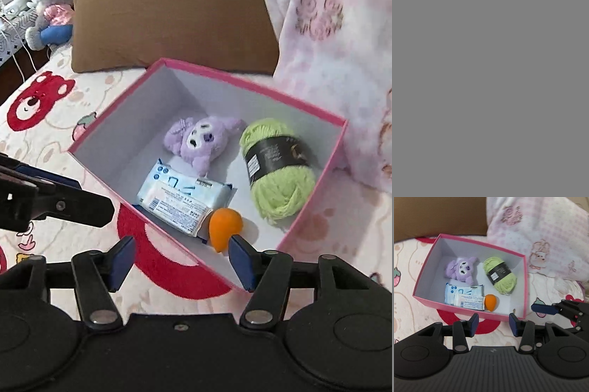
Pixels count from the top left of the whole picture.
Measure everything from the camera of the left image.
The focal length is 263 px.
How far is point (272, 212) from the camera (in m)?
0.276
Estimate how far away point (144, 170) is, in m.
0.415
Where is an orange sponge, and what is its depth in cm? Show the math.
Position in the image: (224, 225)
Endpoints: (210, 243), (236, 211)
Apparent size = √((236 − 210)² + (243 − 211)²) = 41 px
True size ≈ 4.9 cm
Depth = focal length × true size ÷ apparent size = 263 × 4.9 ÷ 41 = 31.4 cm
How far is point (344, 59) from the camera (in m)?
0.248
